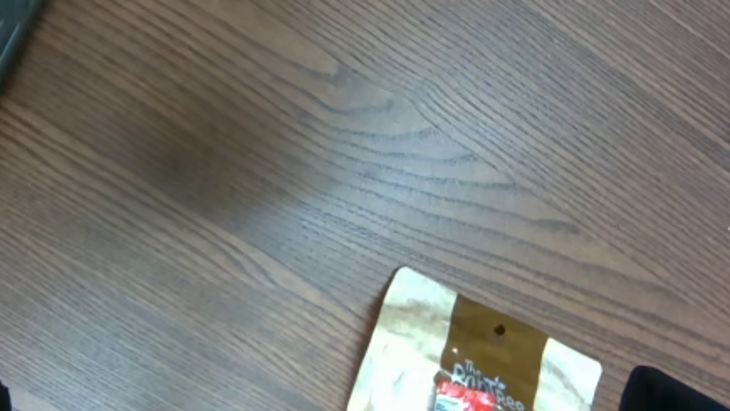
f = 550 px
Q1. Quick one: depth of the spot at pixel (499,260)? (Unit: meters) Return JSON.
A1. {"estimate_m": 0.365}

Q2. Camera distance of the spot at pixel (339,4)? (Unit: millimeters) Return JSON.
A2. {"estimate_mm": 321}

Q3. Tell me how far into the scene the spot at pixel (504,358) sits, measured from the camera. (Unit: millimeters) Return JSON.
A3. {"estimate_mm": 359}

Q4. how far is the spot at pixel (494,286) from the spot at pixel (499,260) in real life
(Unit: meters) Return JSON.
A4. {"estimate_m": 0.017}

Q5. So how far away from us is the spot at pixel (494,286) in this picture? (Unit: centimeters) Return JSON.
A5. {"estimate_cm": 36.8}

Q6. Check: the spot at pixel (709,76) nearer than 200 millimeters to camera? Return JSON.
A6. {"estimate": false}

